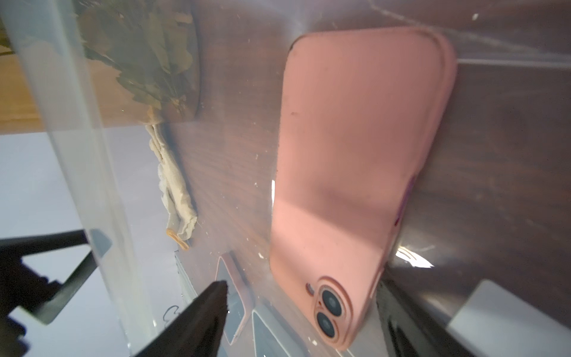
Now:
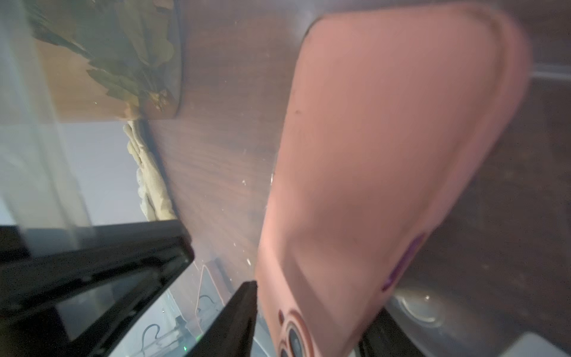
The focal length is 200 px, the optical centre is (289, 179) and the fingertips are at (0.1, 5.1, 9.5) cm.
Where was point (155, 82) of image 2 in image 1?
[175, 88]
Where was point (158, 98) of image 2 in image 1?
[178, 103]
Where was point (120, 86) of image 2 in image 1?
[145, 91]
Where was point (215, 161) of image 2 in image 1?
[229, 163]
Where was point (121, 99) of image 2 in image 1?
[145, 103]
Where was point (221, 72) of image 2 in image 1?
[232, 83]
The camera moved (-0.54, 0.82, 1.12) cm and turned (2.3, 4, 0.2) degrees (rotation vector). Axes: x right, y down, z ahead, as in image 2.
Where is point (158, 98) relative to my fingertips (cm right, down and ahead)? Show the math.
Match in image 1: (178, 103)
Lens distortion: small, but non-square pixels can throw off triangulation
Estimated depth ≈ 20.2 cm
Right of the camera ≈ -13.3 cm
Down from the camera ≈ -7.6 cm
From the fingertips = (right, down, depth) - fingertips = (-13.3, -7.6, 20.2) - (0.1, 5.1, 9.5) = (-13.4, -12.7, 10.7) cm
Would closing now pinch that exact spot? no
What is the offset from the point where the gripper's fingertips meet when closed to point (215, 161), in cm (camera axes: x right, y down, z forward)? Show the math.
Match in image 1: (229, 163)
Lens distortion: small
Corrected for the turn = (229, 163) rotated by (-2.3, -4, -0.2) degrees = (214, 171)
Parallax in y = 171 - 161 = 10 px
Pixels from centre = 171 - 179 = -8 px
Depth = (focal length · move down - pixels from centre · move ahead) / parallax = (200 · 0.82 - (-8) · 1.12) / 10 = (164 - (-8.96)) / 10 = 172.96 / 10 = 17.3 cm
Right of the camera ≈ -6.4 cm
Down from the camera ≈ -1.4 cm
From the fingertips = (right, down, depth) - fingertips = (-6.4, -1.4, 17.3) - (0.1, 5.1, 9.5) = (-6.5, -6.5, 7.8) cm
Would closing now pinch that exact spot? no
